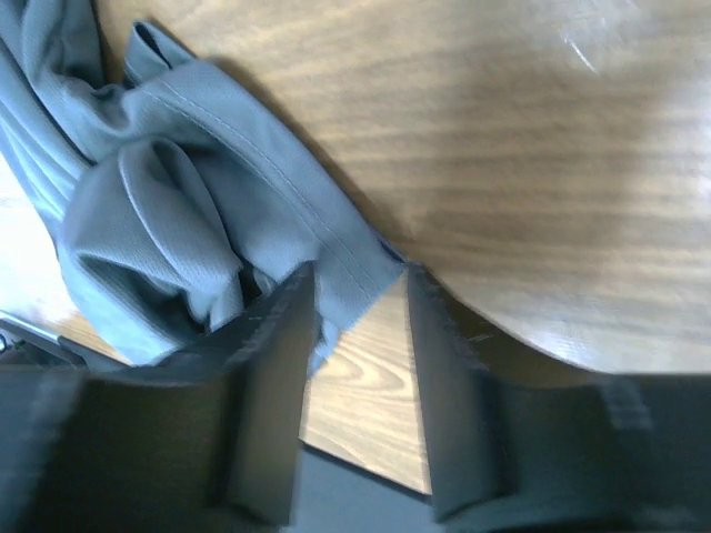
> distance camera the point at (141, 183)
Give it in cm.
17.1 centimetres or so.
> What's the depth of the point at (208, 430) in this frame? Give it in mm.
It's about 67 millimetres away.
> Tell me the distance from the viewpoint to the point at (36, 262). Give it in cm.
Looks like 39.0 centimetres.
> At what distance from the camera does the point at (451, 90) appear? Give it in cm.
About 12.6 centimetres from the camera.
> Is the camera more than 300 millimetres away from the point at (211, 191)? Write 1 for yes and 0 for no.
0
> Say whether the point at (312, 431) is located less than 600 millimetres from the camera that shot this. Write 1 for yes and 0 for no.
1
